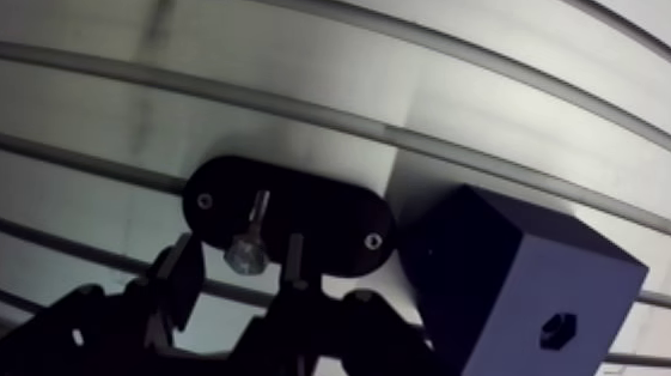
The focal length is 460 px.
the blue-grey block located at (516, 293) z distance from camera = 16 centimeters.
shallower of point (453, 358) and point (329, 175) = Point (453, 358).
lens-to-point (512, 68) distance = 22 centimeters.
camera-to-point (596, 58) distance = 21 centimeters.
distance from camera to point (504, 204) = 20 centimeters.
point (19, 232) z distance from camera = 22 centimeters.
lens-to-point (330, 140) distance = 22 centimeters.
